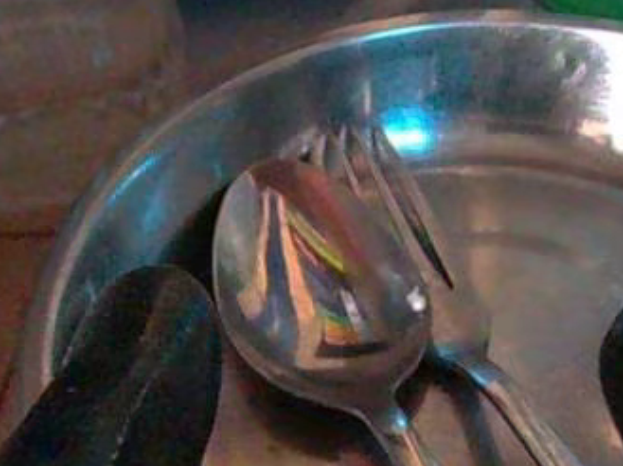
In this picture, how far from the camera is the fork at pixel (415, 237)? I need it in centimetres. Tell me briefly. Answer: Estimated at 17.1 centimetres.
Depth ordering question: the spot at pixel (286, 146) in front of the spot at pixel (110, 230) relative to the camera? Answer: No
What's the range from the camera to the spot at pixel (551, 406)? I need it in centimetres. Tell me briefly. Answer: The depth is 14.4 centimetres.
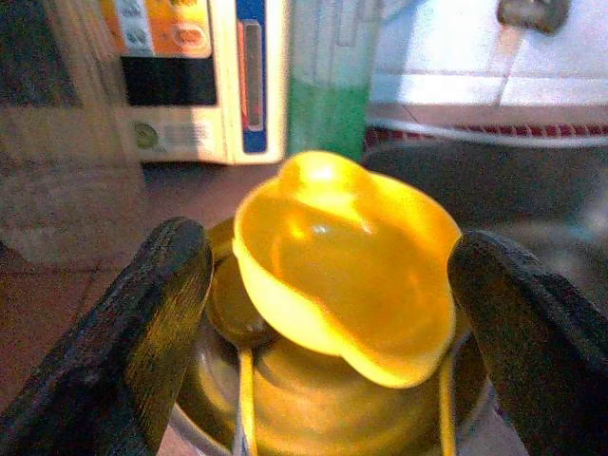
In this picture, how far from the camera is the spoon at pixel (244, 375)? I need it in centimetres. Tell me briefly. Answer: Estimated at 16.1 centimetres.
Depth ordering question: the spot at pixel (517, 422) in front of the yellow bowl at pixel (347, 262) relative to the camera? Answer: Yes
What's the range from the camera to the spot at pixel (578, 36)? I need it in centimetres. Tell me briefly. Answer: The depth is 46.5 centimetres.
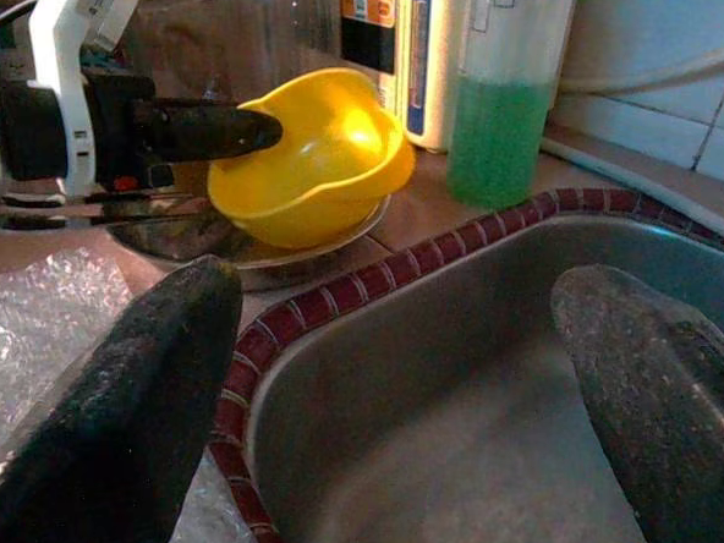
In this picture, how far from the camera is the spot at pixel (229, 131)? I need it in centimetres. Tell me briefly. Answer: Estimated at 27.4 centimetres.
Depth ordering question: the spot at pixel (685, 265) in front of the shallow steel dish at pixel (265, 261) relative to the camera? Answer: No
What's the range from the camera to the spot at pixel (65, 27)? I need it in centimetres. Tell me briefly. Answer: The depth is 20.9 centimetres.
